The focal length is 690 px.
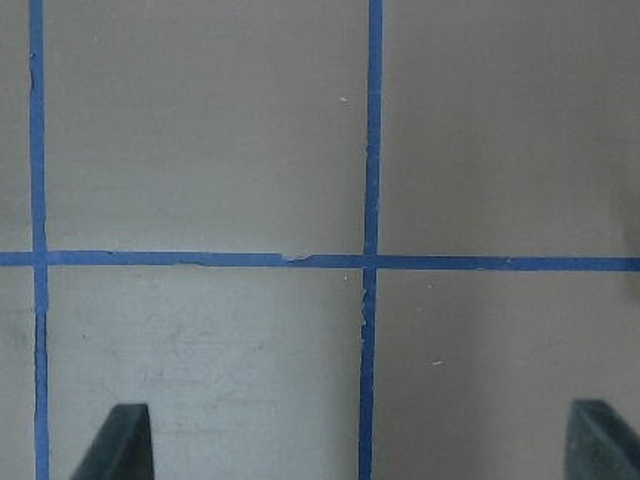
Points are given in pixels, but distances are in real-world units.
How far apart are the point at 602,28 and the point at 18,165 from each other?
1.396 ft

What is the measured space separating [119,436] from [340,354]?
38.6 cm

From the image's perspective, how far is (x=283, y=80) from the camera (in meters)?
0.49

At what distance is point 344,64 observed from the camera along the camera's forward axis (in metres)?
0.49

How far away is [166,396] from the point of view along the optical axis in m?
0.51

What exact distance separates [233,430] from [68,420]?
122 mm

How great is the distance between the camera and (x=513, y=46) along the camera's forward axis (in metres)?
0.49

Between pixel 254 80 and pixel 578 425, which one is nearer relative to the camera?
pixel 578 425

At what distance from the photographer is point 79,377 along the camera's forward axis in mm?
505

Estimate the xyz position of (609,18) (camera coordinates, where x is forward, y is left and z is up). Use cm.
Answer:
(49.2, -20.3, 15.6)

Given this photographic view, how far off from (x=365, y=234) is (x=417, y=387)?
0.12 meters

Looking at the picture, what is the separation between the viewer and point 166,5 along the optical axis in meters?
0.49

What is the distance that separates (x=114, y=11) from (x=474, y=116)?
10.43 inches

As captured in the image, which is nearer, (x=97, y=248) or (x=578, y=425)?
(x=578, y=425)

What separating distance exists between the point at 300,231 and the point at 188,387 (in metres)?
0.14

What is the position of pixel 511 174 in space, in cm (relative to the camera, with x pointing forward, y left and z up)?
(49.8, -13.7, 4.7)

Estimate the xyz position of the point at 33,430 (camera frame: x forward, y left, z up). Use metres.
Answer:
(0.507, 0.212, -0.141)

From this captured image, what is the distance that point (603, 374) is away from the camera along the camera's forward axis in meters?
0.51

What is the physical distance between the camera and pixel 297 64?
49.2 centimetres

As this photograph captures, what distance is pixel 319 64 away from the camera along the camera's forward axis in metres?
0.49
